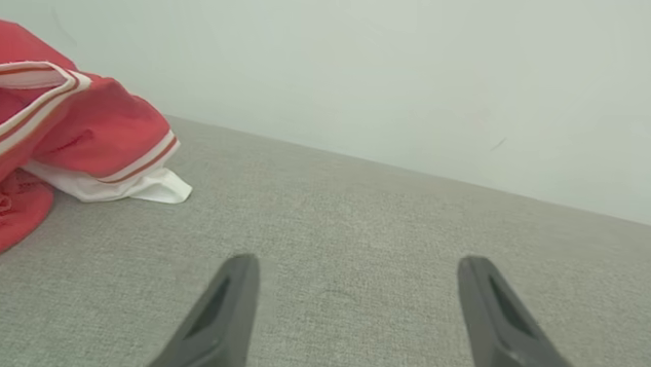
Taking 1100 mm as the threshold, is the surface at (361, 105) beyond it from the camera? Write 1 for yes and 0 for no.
0
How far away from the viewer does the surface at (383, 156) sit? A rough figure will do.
Around 713 mm.
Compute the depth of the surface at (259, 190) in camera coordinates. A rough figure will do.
The surface at (259, 190) sits about 385 mm away.
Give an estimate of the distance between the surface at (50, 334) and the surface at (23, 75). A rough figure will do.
About 143 mm, straight-line.
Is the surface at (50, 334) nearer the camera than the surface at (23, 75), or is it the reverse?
Pretty sure it's the surface at (50, 334).
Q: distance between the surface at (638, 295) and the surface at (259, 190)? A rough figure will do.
Roughly 301 mm.
